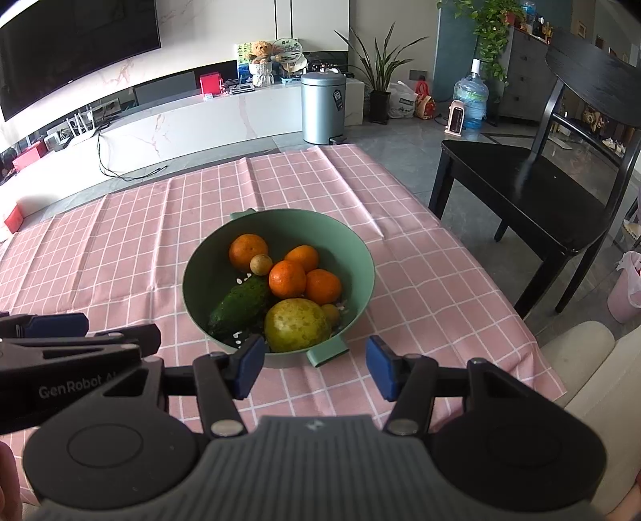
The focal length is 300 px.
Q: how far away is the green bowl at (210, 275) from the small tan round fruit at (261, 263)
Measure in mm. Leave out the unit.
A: 67
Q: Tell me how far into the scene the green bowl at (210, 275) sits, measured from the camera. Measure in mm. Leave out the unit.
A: 341
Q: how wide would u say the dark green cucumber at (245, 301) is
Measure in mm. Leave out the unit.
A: 39
